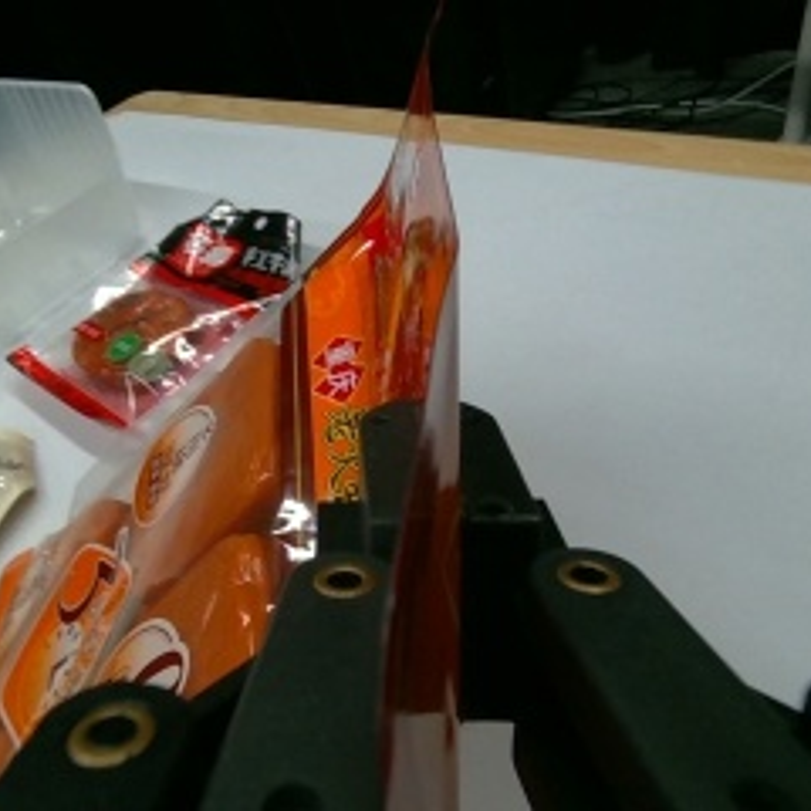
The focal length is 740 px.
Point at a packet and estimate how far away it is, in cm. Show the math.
Pixel: (214, 275)
Edges: (59, 398), (295, 217)
Size in pixels = √((295 − 59)² + (398 − 217)²) = 297 px
Physical size ≈ 14.9 cm
Depth = focal length × physical size ÷ size in pixels = 740 × 14.9 ÷ 297 = 37.1 cm
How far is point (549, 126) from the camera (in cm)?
49.9
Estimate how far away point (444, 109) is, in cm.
176.1
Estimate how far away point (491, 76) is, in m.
1.696
